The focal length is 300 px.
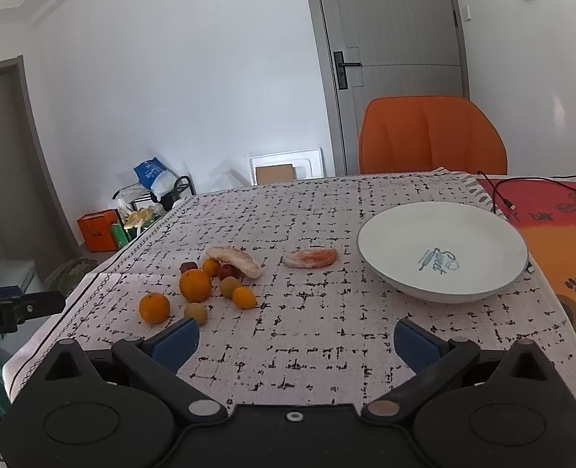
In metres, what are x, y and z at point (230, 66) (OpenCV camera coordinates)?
(-0.360, -1.044, 1.673)

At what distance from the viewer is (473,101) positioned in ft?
4.62

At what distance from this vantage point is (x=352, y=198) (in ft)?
1.78

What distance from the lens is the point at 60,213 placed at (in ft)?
7.22

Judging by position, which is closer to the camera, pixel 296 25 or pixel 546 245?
pixel 546 245

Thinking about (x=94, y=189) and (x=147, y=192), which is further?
(x=94, y=189)

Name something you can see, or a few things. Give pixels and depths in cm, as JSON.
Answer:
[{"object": "pink peeled citrus segment", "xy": [310, 258], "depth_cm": 37.4}]

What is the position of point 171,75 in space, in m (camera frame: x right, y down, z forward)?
(-0.785, -1.074, 1.747)

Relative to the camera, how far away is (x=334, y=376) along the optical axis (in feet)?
0.76

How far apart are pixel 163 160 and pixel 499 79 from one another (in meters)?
2.16

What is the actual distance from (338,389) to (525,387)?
19.2cm

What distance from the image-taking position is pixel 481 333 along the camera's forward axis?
0.759 ft

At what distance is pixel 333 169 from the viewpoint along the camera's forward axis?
1870mm

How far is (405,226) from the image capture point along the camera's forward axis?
389 mm

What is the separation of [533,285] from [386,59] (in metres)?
1.65

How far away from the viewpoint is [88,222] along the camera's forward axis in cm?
224.7

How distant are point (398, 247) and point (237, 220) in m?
0.30

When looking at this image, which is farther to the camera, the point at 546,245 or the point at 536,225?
the point at 536,225
